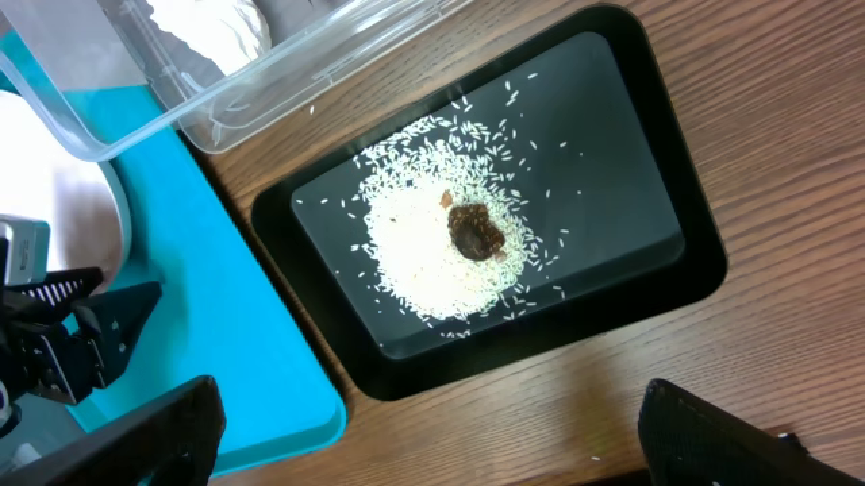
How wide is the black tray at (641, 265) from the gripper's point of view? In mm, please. Approx. 197 millimeters
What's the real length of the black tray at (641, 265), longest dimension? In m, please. Approx. 0.282 meters
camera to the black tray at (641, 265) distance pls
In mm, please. Approx. 308 millimeters
